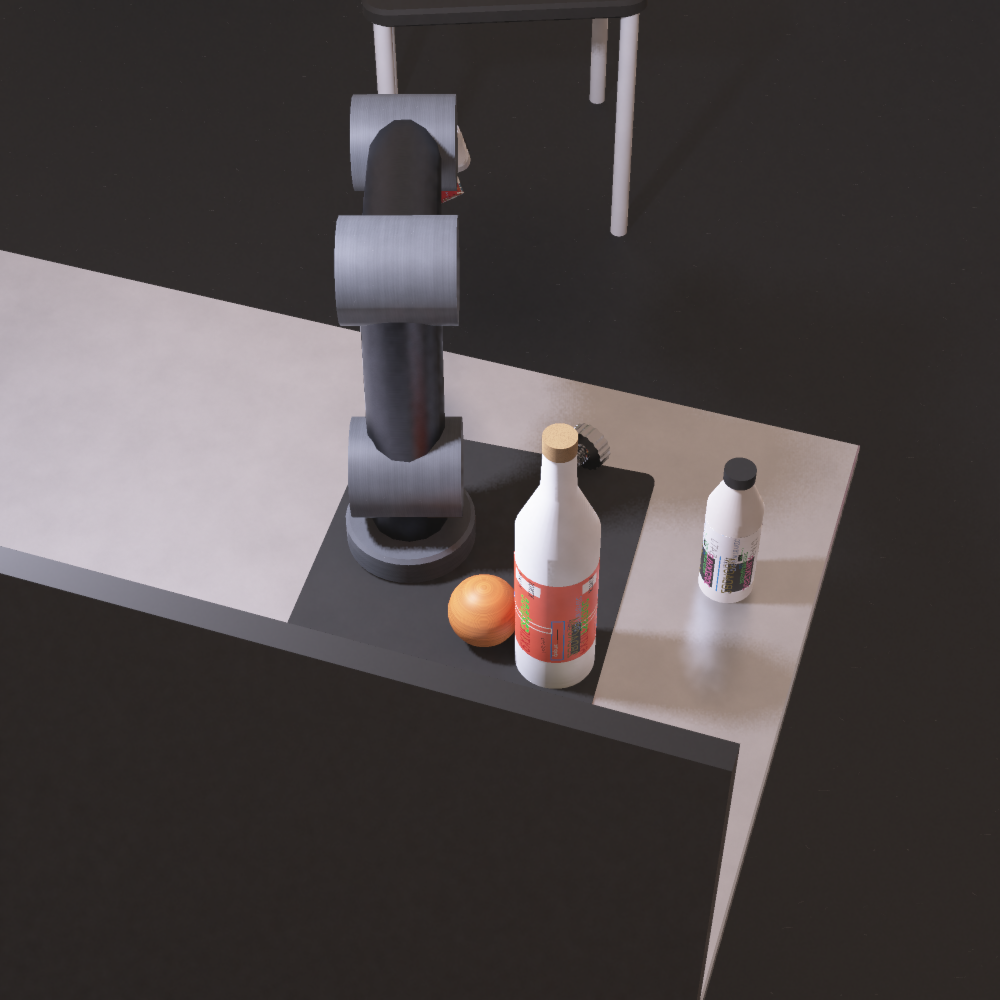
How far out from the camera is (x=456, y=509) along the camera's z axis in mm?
1753

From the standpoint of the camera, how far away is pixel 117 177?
324.3cm

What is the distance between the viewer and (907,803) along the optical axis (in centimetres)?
236.0

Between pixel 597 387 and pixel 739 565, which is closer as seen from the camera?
pixel 739 565

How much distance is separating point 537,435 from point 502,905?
0.789 m

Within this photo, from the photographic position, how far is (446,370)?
79.49 inches

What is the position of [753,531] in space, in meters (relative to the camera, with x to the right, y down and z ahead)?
(0.238, 0.030, 1.724)

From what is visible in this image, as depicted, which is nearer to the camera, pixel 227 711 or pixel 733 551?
pixel 227 711

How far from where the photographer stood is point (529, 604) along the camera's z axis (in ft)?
5.401

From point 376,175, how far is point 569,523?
42.0cm

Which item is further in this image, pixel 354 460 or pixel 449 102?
pixel 449 102

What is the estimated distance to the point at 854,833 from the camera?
7.645 ft

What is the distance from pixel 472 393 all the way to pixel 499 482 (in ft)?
0.450

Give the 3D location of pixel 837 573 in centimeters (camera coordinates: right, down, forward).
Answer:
(48.1, 10.5, 261.9)

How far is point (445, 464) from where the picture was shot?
1.729 metres

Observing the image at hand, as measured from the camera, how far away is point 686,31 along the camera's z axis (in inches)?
139.19

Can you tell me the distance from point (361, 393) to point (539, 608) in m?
0.453
